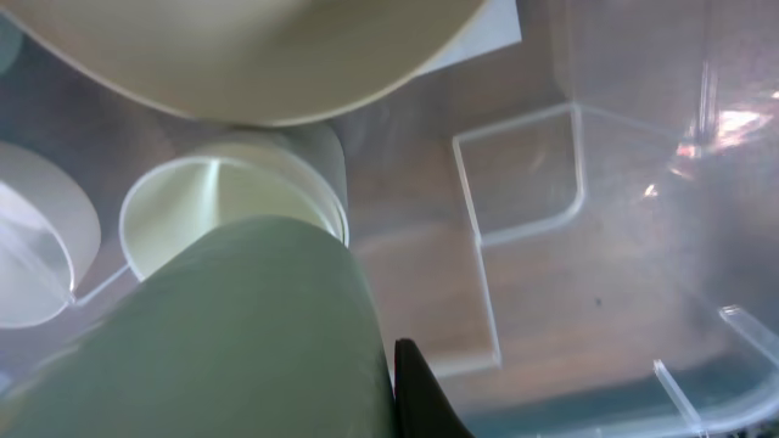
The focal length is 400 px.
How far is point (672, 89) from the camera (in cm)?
21.4
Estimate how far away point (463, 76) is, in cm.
21.3
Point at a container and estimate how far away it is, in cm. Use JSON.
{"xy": [50, 225], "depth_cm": 21.4}
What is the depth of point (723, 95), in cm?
21.5
